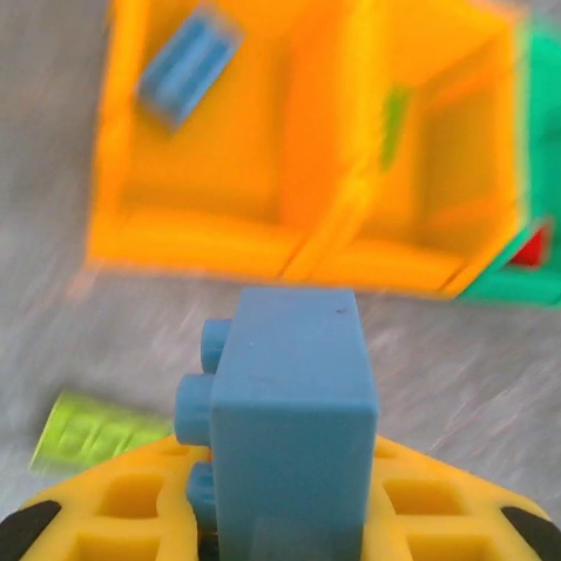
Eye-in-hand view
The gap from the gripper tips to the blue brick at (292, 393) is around 4.9 centimetres.
